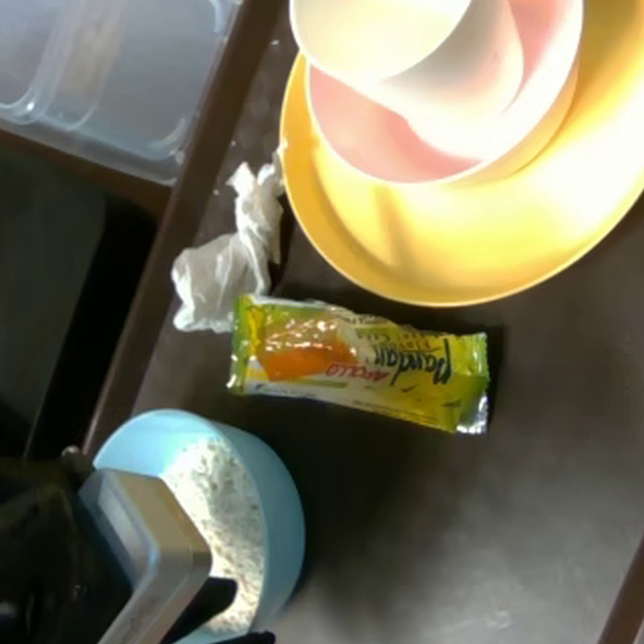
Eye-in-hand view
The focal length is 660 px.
1. Shove the white cup away from the white tissue: does it go left or right in this picture?
right
2. Sideways bump of the white tissue with the gripper: trailing edge is left or right, camera view?
right
3. If the robot collected items in top-down order as shown in the photo, which of the white cup or the white tissue would be collected earlier?
the white cup
